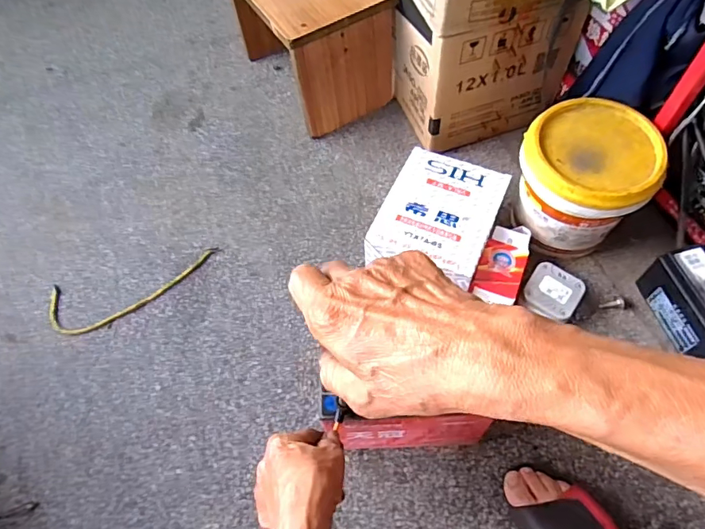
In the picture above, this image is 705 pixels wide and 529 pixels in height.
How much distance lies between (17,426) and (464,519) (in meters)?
0.610

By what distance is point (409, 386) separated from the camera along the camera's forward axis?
22.6cm

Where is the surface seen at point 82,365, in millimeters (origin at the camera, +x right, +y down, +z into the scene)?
(-390, 146, 698)

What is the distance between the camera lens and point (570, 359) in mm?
198

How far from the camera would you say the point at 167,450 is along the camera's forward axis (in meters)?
0.638

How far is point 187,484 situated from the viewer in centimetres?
61.4

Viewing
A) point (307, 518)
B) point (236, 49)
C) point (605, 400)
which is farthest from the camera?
point (236, 49)

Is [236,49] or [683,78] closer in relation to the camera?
[683,78]

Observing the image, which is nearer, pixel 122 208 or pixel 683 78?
pixel 683 78

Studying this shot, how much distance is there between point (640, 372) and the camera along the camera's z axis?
0.617ft

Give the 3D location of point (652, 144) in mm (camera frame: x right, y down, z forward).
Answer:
(389, -155, 627)

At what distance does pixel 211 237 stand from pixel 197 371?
0.224 meters

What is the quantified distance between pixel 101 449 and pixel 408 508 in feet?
1.339

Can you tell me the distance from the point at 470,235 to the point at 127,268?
1.764 ft

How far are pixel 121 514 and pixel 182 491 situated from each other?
76 millimetres

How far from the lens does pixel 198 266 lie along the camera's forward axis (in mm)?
773

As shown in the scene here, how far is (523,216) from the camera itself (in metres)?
0.733

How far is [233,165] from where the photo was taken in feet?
2.896

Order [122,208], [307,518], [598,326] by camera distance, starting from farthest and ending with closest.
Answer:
[122,208] → [598,326] → [307,518]

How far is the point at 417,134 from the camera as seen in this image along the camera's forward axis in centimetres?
87.7

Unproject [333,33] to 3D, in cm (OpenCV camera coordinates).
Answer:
(-2.9, -35.6, 74.9)

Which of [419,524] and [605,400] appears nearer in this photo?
[605,400]

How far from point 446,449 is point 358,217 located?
0.382 metres
